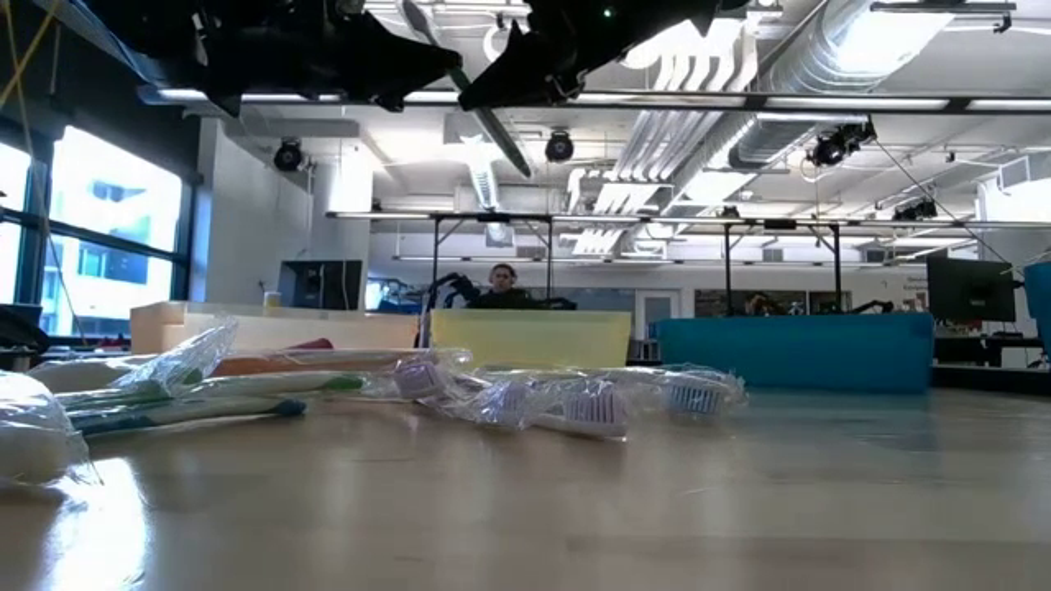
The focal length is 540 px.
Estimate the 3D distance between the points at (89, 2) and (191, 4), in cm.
6.9
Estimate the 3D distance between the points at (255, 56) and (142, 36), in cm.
7.8
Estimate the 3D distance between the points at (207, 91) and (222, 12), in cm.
7.3
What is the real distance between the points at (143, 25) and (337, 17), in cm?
14.3
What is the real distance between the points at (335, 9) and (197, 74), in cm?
14.5
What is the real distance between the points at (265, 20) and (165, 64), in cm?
9.3
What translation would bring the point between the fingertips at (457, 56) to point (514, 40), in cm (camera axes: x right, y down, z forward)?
4.9, -0.2, -2.5
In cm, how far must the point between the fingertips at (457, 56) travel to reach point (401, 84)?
5.6
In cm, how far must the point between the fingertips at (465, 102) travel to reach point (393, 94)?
6.7
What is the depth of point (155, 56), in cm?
42.1
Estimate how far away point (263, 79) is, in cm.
45.5
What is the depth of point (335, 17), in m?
0.43
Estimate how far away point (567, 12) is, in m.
0.36
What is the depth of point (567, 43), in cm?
36.5
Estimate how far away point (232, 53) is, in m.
0.45
